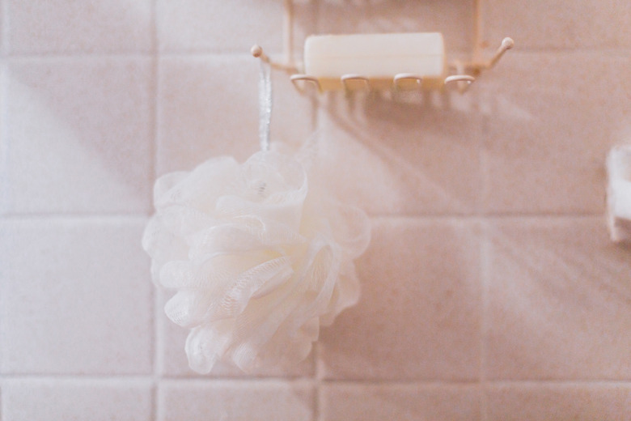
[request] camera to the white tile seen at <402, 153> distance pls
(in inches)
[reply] about 16.6 inches
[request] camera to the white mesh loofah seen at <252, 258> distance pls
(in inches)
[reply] about 13.5 inches
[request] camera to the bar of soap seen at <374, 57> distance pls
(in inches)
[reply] about 15.0 inches
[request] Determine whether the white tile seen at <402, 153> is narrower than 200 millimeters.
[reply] yep
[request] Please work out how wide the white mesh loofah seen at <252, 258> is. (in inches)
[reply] about 4.7 inches
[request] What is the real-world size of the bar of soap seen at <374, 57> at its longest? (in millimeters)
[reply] about 85 millimeters
